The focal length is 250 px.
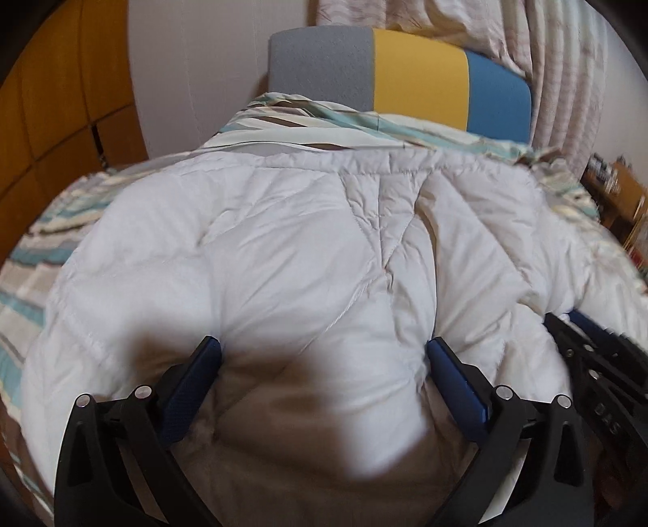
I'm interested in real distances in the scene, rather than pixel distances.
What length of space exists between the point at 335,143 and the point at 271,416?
47.0 centimetres

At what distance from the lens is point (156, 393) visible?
0.057m

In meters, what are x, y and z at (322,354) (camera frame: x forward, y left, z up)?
(0.091, 0.001, -0.031)

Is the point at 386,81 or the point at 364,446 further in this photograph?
the point at 386,81

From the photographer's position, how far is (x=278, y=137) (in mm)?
451

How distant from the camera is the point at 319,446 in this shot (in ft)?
0.226

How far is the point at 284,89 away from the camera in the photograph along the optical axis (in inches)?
28.04

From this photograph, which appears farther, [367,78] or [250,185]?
[367,78]

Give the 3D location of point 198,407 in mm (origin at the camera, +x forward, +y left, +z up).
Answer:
(73, 46, -49)

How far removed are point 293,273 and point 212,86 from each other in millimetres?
1367

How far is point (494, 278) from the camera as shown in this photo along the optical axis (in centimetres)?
10.6

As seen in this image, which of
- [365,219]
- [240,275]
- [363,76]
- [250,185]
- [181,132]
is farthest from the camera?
[181,132]

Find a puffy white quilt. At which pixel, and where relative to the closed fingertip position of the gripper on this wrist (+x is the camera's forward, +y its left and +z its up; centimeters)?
(284, 243), offset (-0.7, 2.0, 4.8)

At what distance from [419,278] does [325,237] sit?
51 mm

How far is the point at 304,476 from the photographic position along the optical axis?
63 mm

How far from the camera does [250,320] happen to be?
0.337ft

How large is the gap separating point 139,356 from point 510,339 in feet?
0.525

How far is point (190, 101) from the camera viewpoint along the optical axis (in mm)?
974
